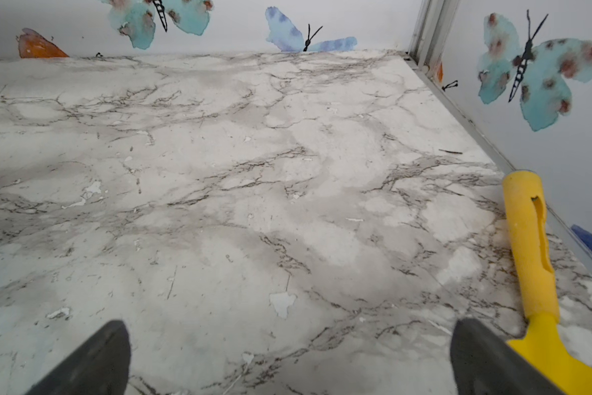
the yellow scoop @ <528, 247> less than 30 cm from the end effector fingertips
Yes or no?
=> Yes
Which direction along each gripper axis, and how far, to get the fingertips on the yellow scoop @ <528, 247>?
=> Right 15.8 cm; down 6.1 cm; forward 10.8 cm
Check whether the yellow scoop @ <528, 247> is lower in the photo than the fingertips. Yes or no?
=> No
